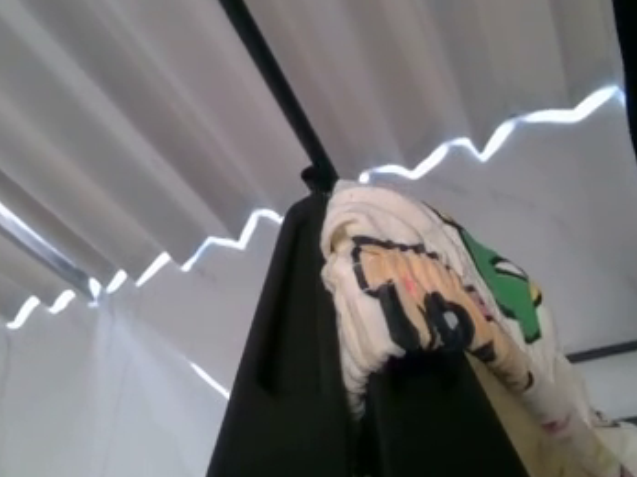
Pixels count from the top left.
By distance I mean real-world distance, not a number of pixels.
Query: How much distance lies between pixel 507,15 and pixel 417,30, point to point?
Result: About 20.7cm, straight-line.
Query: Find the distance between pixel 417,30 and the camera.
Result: Depth: 129.0cm.
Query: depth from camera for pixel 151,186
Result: 147.7cm or so.
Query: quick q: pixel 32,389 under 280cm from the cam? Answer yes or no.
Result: yes
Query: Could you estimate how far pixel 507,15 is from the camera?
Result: Roughly 132.1cm.
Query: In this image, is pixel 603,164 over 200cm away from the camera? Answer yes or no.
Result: no
